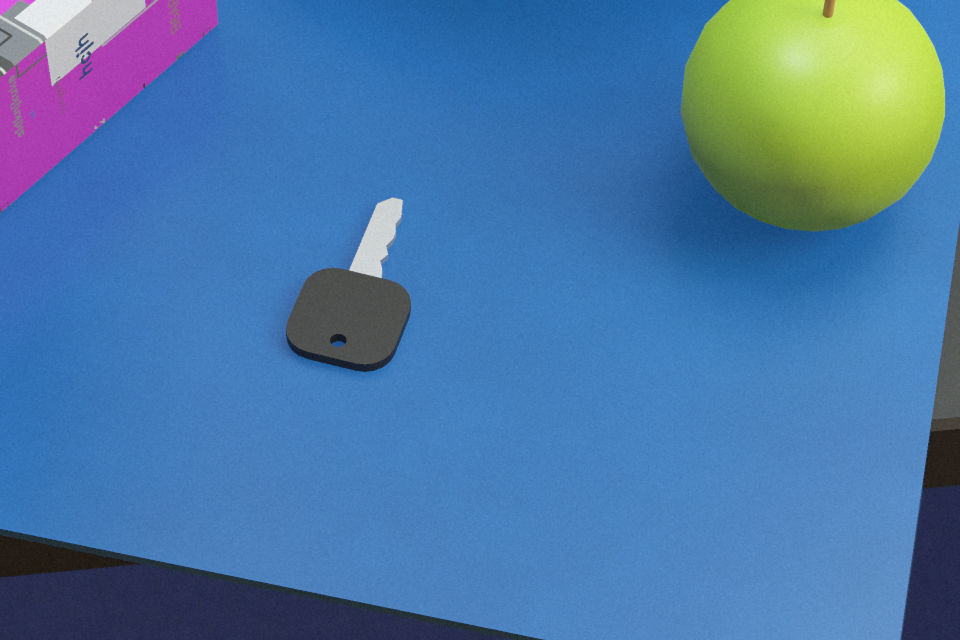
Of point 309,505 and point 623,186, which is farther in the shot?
point 623,186

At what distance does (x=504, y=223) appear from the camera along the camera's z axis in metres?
0.63

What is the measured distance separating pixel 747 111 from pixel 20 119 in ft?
0.57

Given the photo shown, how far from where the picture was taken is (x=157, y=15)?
2.119ft

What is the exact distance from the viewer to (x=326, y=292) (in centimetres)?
61.4

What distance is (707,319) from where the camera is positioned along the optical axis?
0.61 m

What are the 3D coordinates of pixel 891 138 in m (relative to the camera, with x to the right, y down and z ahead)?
(0.095, -0.042, 0.595)

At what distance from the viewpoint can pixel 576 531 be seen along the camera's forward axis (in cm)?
57.6

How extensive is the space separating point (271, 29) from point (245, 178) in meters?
0.05

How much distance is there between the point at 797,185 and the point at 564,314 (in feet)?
0.21

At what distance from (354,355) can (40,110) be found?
0.10m

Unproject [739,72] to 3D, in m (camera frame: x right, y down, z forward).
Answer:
(0.060, -0.057, 0.597)

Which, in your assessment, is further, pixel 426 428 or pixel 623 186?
pixel 623 186

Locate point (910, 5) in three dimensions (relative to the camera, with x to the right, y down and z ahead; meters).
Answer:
(0.114, -0.084, 0.684)

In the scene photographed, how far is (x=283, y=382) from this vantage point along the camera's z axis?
600 millimetres

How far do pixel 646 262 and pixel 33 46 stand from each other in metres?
0.15

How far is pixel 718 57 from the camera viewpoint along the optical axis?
60.3cm

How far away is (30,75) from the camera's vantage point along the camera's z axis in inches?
24.08

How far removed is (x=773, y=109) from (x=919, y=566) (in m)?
1.15

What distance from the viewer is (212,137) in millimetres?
648
